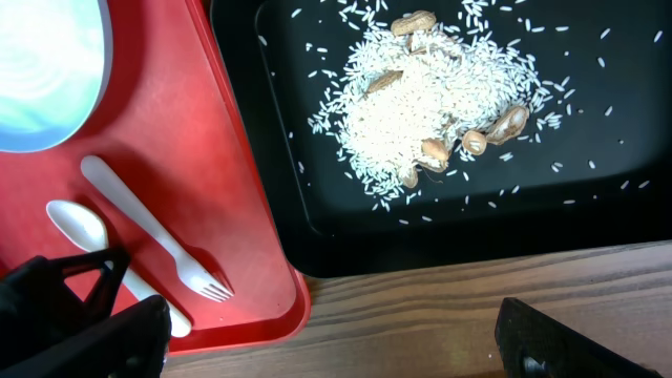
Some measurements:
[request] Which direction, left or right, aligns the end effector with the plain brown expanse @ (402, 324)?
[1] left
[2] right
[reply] 2
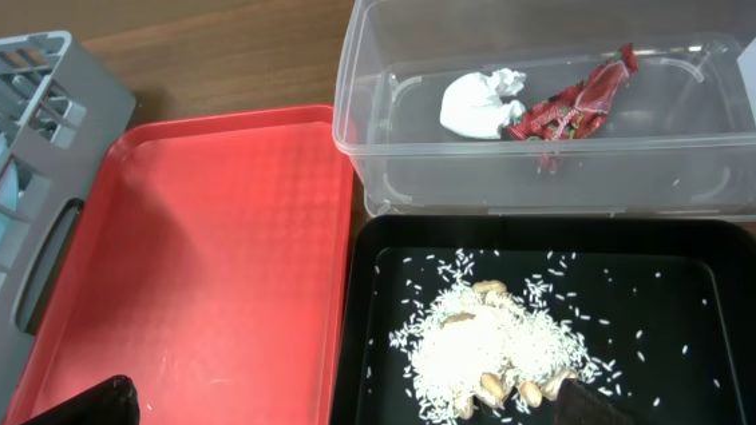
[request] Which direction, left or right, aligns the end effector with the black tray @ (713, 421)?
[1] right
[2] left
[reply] 1
